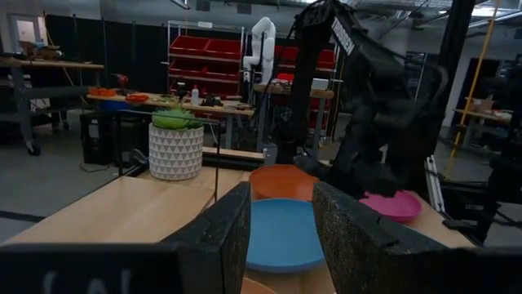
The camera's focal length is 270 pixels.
finger-to-blue plate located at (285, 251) gap: 0.322 m
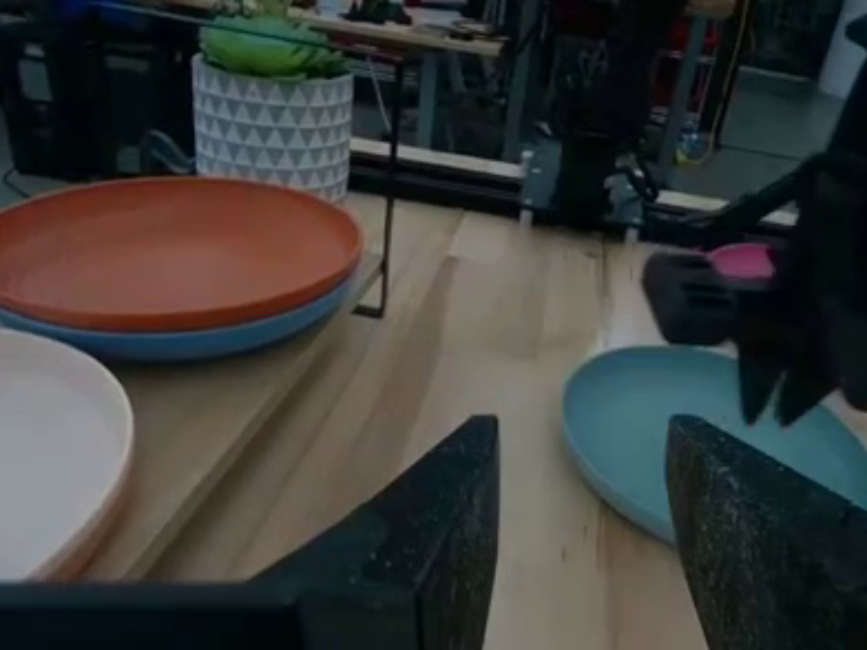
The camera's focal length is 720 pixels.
finger-to-blue plate located at (642, 385) gap: 0.359 m
